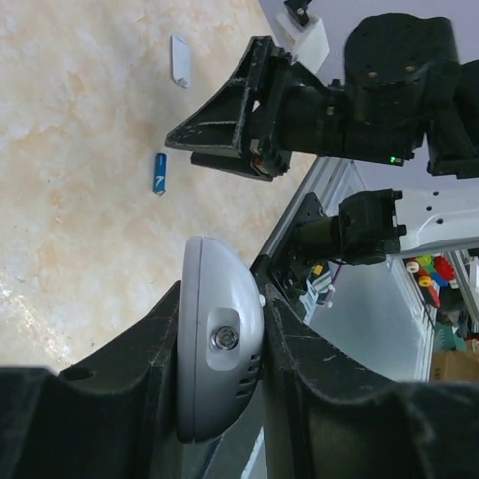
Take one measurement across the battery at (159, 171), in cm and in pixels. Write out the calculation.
Actual span ≈ 4.5 cm
Endpoints: (158, 195), (160, 153)
Span in pixels = √((160 − 158)² + (195 − 153)²) = 42 px
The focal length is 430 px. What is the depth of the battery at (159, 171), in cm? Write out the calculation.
Distance = focal length × actual span ÷ span in pixels = 430 × 4.5 ÷ 42 = 46.1 cm
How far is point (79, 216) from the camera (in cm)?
36.2
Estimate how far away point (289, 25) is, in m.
0.38
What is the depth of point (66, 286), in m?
0.34
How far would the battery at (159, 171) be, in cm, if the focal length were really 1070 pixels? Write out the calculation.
Distance = focal length × actual span ÷ span in pixels = 1070 × 4.5 ÷ 42 = 114.6 cm
